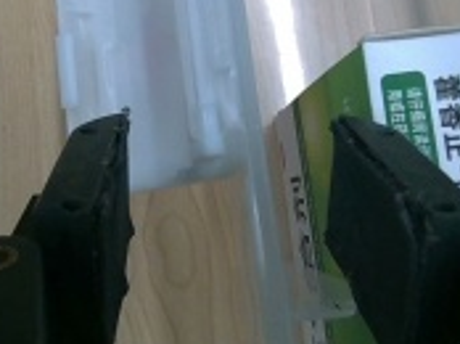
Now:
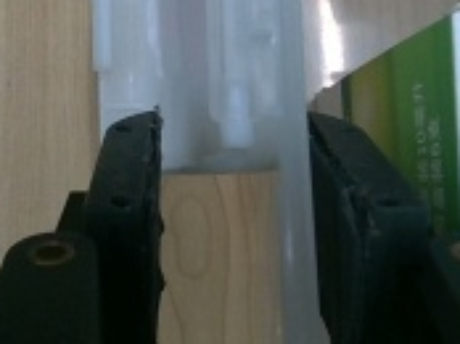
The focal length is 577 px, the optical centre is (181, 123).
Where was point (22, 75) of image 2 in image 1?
[15, 120]
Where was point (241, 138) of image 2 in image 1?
[214, 149]
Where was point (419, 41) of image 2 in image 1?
[343, 65]
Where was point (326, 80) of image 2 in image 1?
[286, 99]
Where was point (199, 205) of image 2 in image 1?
[181, 221]
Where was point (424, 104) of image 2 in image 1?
[351, 113]
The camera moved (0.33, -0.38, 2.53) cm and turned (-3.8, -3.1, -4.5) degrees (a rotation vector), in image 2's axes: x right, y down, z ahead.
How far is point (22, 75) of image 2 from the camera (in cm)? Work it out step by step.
Same point in image 1: (15, 120)
Lens distortion: small
With the camera's turn undone = (15, 120) rotated by (3.8, 3.1, 4.5) degrees = (50, 70)
Parallax in x = 50 - 22 = 28 px
Pixels from centre = 50 - 181 = -131 px
Depth = (focal length · move right - pixels from centre · move ahead) / parallax = (577 · 0.33 - (-131) · 2.53) / 28 = (190.41 - (-331.43)) / 28 = 521.84 / 28 = 18.6 cm
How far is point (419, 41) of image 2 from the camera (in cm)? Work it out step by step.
Same point in image 1: (343, 65)
Lens distortion: small
With the camera's turn undone = (343, 65) rotated by (3.8, 3.1, 4.5) degrees = (384, 39)
Parallax in x = 384 - 419 = -35 px
Pixels from centre = 384 - 181 = 203 px
Depth = (focal length · move right - pixels from centre · move ahead) / parallax = (577 · 0.33 - 203 · 2.53) / (-35) = (190.41 - 513.59) / (-35) = -323.18 / (-35) = 9.2 cm
